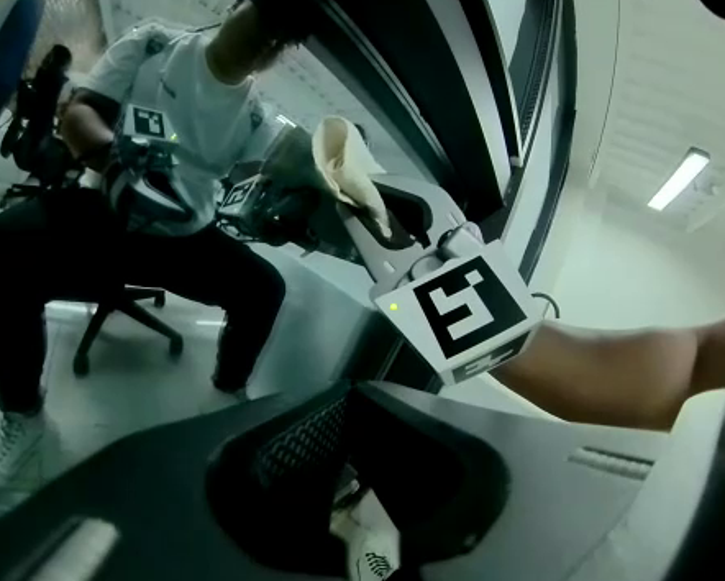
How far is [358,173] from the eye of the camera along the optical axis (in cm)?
18.6

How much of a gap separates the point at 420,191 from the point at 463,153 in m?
0.23

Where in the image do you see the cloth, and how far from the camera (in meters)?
[343, 163], 0.172 meters

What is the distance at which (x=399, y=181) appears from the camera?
21.2 centimetres

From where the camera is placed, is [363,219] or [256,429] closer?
[256,429]

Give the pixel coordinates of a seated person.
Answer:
(181, 110)

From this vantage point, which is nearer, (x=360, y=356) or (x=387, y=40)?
(x=387, y=40)

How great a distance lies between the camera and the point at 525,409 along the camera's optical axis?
1.471 ft

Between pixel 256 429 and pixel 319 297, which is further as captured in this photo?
pixel 319 297

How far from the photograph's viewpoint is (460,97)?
0.755ft

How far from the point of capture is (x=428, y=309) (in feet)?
0.49

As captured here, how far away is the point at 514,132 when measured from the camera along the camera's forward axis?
35.1 cm

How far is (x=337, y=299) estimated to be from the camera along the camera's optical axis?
2.358ft

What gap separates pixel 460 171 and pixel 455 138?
0.352 ft

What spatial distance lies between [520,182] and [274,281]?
0.67 meters

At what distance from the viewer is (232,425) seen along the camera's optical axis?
0.209 ft

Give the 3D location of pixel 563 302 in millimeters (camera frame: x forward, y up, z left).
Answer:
(2365, -182, -2227)

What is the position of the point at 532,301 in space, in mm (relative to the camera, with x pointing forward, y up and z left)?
(126, -8, -95)

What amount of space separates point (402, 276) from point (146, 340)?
3.670ft
